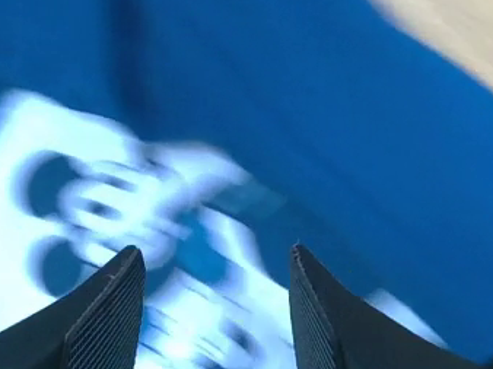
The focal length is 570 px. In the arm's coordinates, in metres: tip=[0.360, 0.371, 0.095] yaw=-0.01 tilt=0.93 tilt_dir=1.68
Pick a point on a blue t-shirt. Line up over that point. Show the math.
Blue t-shirt: at (51, 51)
Where the gripper would land: (250, 243)
Gap right in the picture ~ -0.081 m
Gap up in the picture ~ 0.078 m
Picture right, in the arm's axes = (cos(yaw), sin(yaw)) = (cos(-0.01), sin(-0.01)) = (1.000, -0.010)
Picture up, in the arm's axes = (-sin(yaw), cos(yaw)) = (0.010, 1.000)
Move = gap right * picture right + gap up * picture up = -0.081 * (1.000, -0.010) + 0.078 * (0.010, 1.000) = (-0.080, 0.079) m
New position = tip + move = (0.360, 0.371) + (-0.080, 0.079) = (0.280, 0.450) m
Distance to move = sqrt((-0.080)**2 + 0.079**2) = 0.112 m
Lined up before moving (within 0.02 m)? 0.112 >= 0.02, so no
